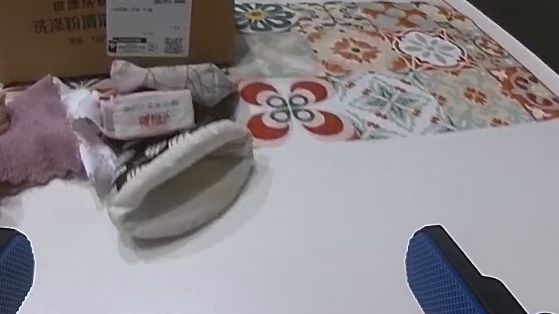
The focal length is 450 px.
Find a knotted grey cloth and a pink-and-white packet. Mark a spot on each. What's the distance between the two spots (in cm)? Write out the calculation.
Knotted grey cloth: pixel (180, 76), depth ≈ 32.1 cm
Pink-and-white packet: pixel (150, 114), depth ≈ 27.5 cm
Gap across the image ≈ 2.9 cm
Depth gap = 32.1 - 27.5 = 4.6 cm
Distance = sqrt(gap across the image^2 + depth gap^2) = sqrt(2.9^2 + 4.6^2) = 5.4 cm
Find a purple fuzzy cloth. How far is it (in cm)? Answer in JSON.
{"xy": [26, 138], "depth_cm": 30.1}
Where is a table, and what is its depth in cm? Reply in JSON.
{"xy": [432, 178], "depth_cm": 28.8}
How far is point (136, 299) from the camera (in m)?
0.219
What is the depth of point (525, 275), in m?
0.210
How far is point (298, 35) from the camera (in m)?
0.482
